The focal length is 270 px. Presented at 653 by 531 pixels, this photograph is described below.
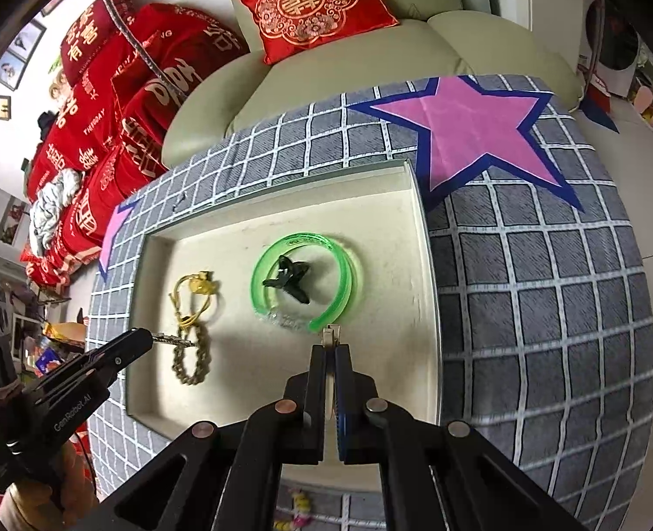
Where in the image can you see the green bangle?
(303, 282)

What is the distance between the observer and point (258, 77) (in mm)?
609

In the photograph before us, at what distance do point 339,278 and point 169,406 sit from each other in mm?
218

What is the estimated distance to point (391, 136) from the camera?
22.3cm

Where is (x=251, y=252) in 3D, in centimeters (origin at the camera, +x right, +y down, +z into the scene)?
(-6.6, -1.2, 23.0)

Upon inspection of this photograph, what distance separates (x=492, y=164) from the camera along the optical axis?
0.182 meters

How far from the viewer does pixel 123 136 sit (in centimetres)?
61.4

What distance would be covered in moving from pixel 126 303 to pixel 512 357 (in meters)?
0.436

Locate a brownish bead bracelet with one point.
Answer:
(190,359)

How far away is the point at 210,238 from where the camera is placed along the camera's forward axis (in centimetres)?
25.8

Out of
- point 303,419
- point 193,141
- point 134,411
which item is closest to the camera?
point 303,419

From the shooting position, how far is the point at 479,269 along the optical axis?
16.1cm

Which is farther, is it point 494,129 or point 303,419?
point 494,129

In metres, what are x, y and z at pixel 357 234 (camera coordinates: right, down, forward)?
(0.023, -0.024, 0.200)

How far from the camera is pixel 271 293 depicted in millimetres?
207

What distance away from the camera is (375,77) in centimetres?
40.1

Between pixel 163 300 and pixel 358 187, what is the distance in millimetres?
236

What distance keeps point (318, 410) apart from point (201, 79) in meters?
1.181

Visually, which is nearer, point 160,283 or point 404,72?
point 160,283
